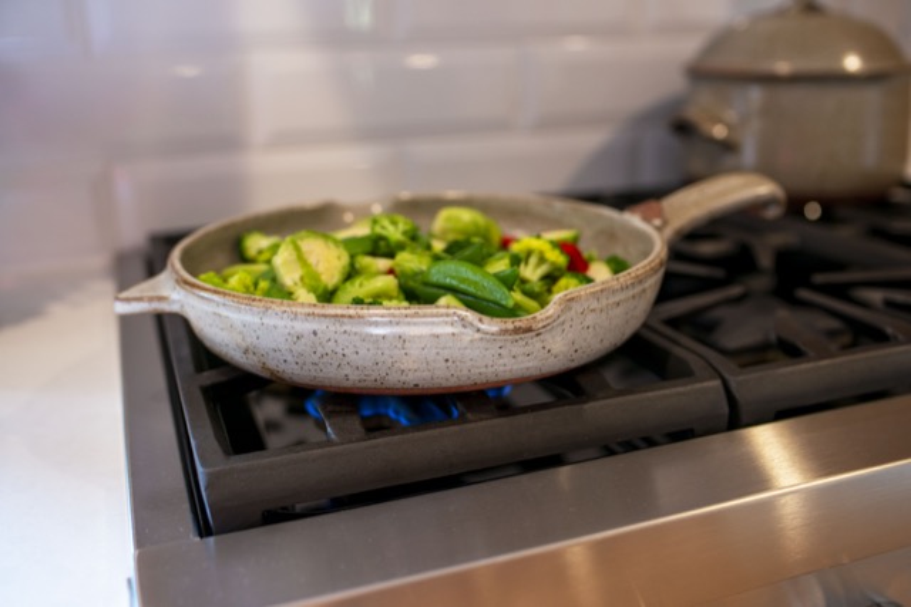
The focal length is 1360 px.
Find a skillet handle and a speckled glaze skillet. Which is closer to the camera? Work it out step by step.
Skillet handle: at (712, 202), depth ≈ 93.4 cm
Speckled glaze skillet: at (439, 331), depth ≈ 71.2 cm
Comparison: 71.2 < 93.4
Closer: speckled glaze skillet
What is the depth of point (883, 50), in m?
1.13
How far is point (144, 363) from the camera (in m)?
0.88
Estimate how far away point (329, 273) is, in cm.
81.2
